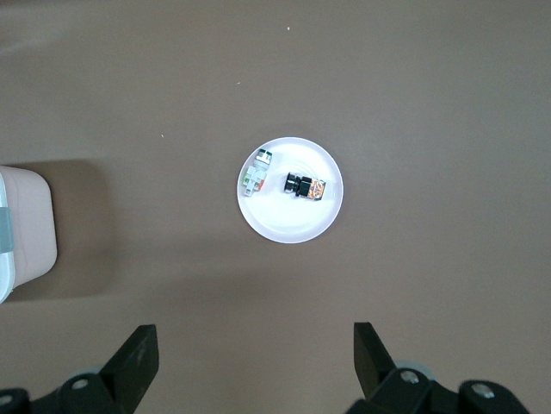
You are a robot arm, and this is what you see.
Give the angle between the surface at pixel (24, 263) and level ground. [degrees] 76
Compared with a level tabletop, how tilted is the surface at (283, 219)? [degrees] 1
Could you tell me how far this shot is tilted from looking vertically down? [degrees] 4
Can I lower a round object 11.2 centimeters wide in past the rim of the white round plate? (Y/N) Y
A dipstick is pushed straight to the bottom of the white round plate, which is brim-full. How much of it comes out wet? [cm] 1.4
